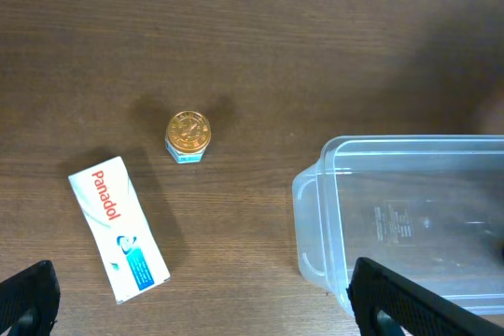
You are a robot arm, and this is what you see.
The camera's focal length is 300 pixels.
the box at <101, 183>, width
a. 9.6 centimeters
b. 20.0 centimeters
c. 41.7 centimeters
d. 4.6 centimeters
d
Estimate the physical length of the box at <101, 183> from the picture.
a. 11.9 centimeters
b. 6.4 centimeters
a
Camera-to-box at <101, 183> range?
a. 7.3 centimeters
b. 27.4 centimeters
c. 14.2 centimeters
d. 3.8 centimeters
b
